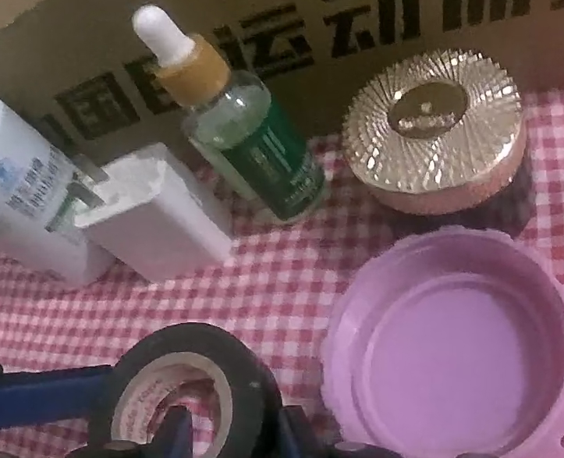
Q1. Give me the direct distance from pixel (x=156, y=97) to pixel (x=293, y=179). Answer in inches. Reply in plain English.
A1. I'd say 2.6 inches.

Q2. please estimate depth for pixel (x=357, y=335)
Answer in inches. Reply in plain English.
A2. About 6.5 inches from the camera.

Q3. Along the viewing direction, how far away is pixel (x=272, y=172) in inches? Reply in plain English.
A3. Approximately 7.8 inches.

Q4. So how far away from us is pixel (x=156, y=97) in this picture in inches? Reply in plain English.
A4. About 8.7 inches from the camera.

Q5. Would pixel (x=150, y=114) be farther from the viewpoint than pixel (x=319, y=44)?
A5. yes

